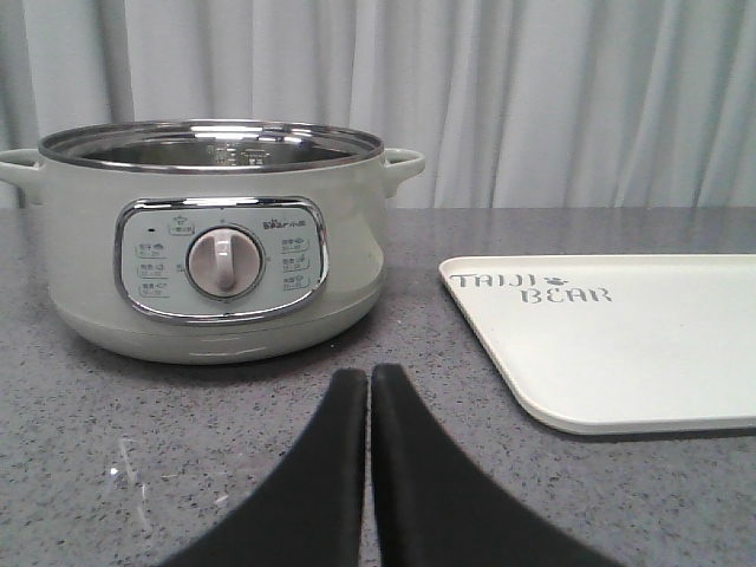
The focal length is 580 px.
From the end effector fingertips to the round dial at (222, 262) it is 21 centimeters.
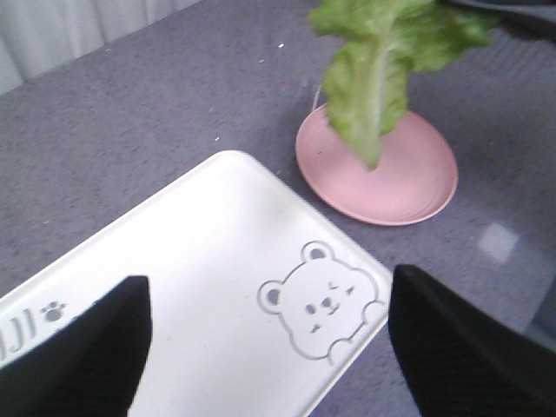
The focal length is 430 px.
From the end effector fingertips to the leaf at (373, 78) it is 23 centimeters.
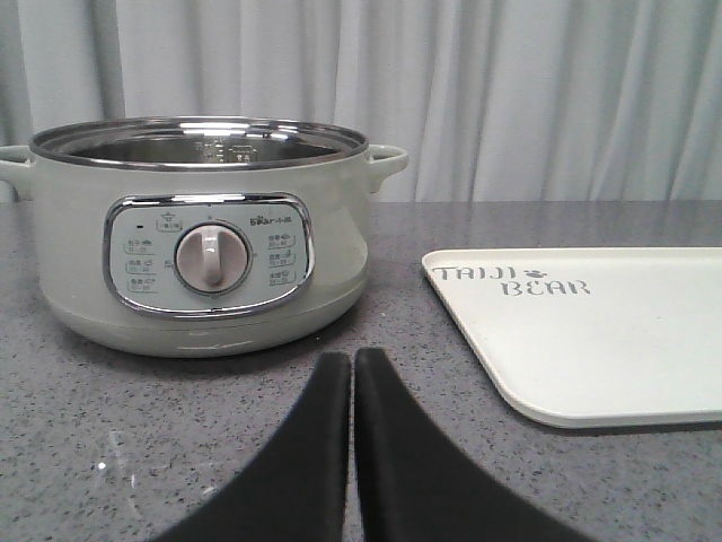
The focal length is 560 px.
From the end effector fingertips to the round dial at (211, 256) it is 20 centimeters.
